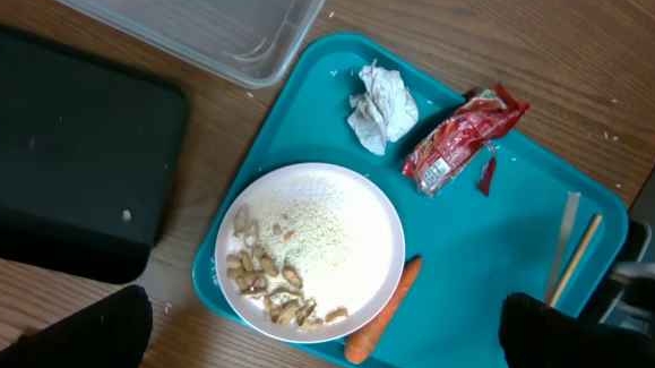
With the white bowl @ [375, 211] as the goal, is the required motion of the red wrapper to the left or to the right in the image? left
If the gripper stays where it is, which is farther from its fingertips, the white tissue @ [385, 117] or the teal tray @ [482, 238]? the teal tray
Relative to the photo, should the teal tray @ [482, 238] be pushed down or up so it arrives at the red wrapper? up
